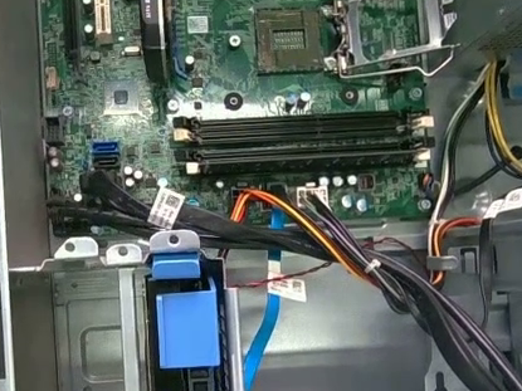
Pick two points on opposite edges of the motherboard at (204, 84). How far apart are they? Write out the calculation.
Real size ≈ 24.4 cm
Edges: (43, 84), (424, 84)
Size in the image = 424 − 43 = 381 px
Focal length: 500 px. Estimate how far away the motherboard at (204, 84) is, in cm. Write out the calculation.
Depth = focal length × real size / size in the image = 500 × 24.4 / 381 = 32.0 cm
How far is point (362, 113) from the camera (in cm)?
31.3
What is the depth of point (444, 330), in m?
0.23
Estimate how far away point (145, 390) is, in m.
0.18
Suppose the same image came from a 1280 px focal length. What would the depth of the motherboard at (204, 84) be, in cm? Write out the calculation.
Depth = focal length × real size / size in the image = 1280 × 24.4 / 381 = 82.0 cm
